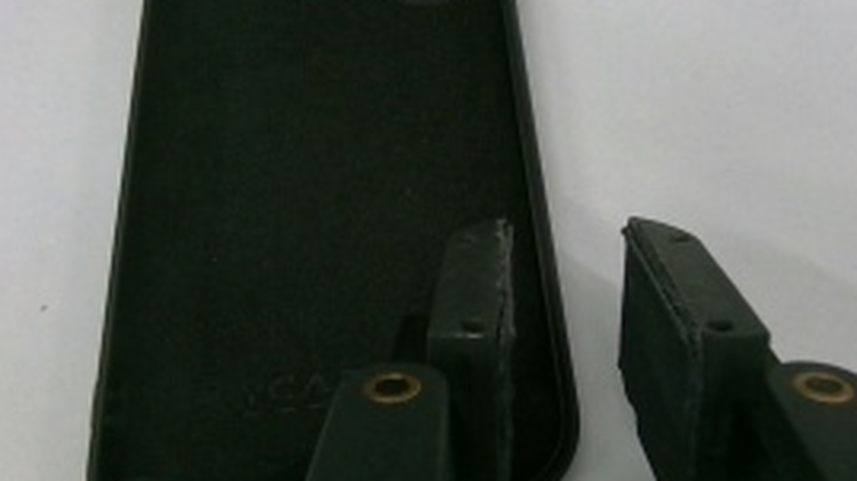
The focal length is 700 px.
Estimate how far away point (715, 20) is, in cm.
14.7
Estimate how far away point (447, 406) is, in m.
0.066
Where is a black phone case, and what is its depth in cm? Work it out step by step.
Position in the image: (332, 119)
Opposite edges: (125, 183), (540, 183)
Span in the image = 540 - 125 = 415 px
Physical span ≈ 8.2 cm
Distance = focal length * physical span / span in the image = 700 * 8.2 / 415 = 13.8 cm
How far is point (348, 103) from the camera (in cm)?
14.2
